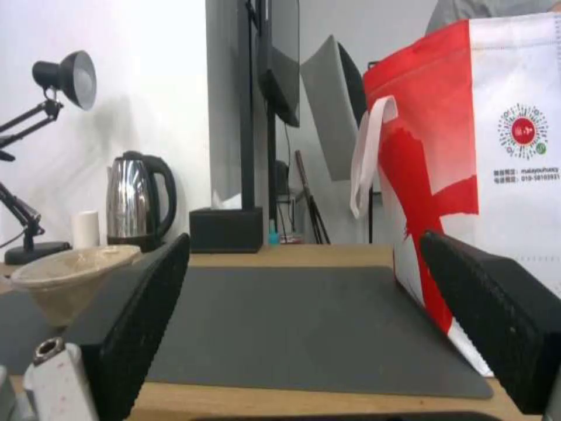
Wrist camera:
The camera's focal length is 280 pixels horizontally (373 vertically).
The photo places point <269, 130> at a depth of 135.2 centimeters.
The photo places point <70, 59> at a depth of 76.5 centimeters.
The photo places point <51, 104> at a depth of 79.8 centimeters.
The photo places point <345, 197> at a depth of 331.5 centimeters.
